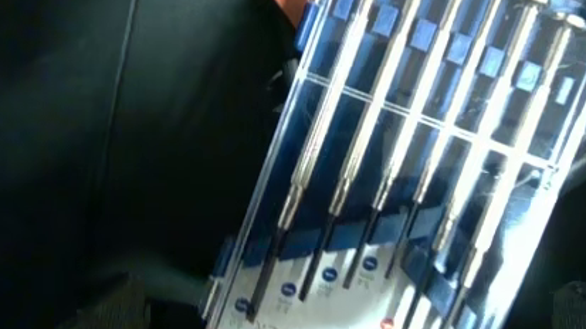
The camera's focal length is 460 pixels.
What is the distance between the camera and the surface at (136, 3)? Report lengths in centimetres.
15.3 centimetres
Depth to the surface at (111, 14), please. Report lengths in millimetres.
147 millimetres
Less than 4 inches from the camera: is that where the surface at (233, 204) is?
no
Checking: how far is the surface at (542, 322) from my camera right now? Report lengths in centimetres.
15.8 centimetres
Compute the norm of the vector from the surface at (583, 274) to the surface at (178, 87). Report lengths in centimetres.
15.4 centimetres
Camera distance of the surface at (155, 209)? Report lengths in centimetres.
16.7 centimetres
